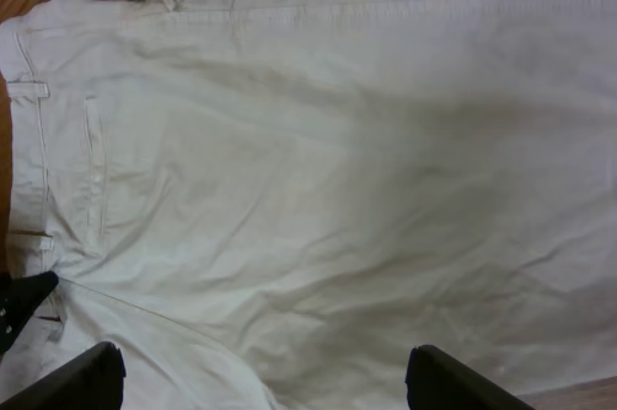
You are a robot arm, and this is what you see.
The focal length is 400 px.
(1) How far sideways must you move the gripper to be aligned with the cloth located at <337, 183>, in cm?
Solution: Right 5.4 cm
(2) Tell me whether the jaws would still fall short of the cloth located at <337, 183> once pushed 10 cm along their axis.
Solution: Yes
